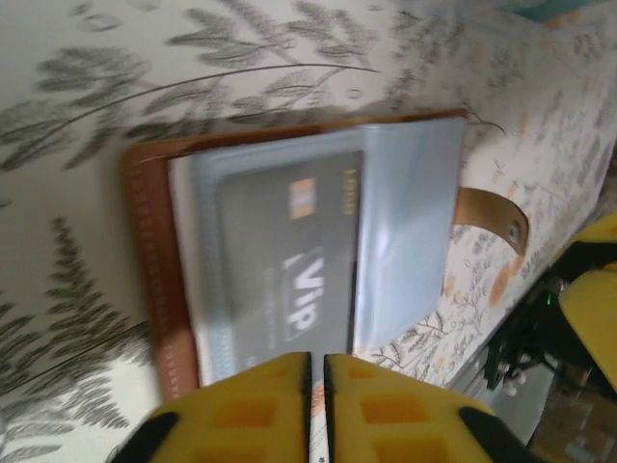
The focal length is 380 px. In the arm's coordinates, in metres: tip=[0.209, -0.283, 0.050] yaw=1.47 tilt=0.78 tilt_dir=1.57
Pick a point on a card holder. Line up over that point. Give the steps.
Card holder: at (405, 222)
Going straight down, the gripper lands at: (257, 327)
Error right in the image ≈ 0.077 m
Error up in the image ≈ 0.012 m
Image right, in the arm's axes = (cos(yaw), sin(yaw)) = (cos(1.47), sin(1.47)) = (0.101, 0.995)
Image up, in the arm's axes = (-sin(yaw), cos(yaw)) = (-0.995, 0.101)
Move = error right × image right + error up × image up = 0.077 × (0.101, 0.995) + 0.012 × (-0.995, 0.101) = (-0.004, 0.078) m
Goal = tip + move = (0.209, -0.283) + (-0.004, 0.078) = (0.205, -0.205) m
Length of the move = √((-0.004)² + 0.078²) = 0.078 m
Already lined up (within 0.02 m)? 0.078 ≥ 0.02, so no
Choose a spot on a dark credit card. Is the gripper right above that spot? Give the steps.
Dark credit card: at (289, 260)
Going straight down, the gripper lands at: (257, 327)
Error right in the image ≈ 0.013 m
Error up in the image ≈ 0.017 m
Image right, in the arm's axes = (cos(yaw), sin(yaw)) = (cos(1.47), sin(1.47)) = (0.101, 0.995)
Image up, in the arm's axes = (-sin(yaw), cos(yaw)) = (-0.995, 0.101)
Move = error right × image right + error up × image up = 0.013 × (0.101, 0.995) + 0.017 × (-0.995, 0.101) = (-0.016, 0.015) m
Goal = tip + move = (0.209, -0.283) + (-0.016, 0.015) = (0.193, -0.268) m
Length of the move = √((-0.016)² + 0.015²) = 0.022 m
Lined up (within 0.02 m)? 0.022 ≥ 0.02, so no
